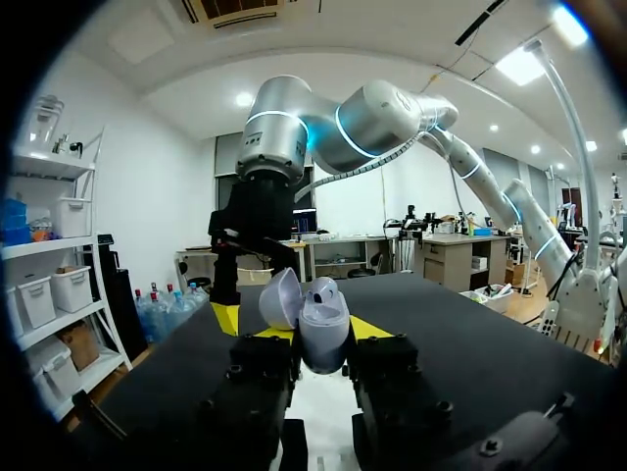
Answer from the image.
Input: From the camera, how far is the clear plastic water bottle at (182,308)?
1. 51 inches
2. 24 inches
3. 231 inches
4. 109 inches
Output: 1.
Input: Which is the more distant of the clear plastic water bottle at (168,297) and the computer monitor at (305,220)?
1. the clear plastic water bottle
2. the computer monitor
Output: 2.
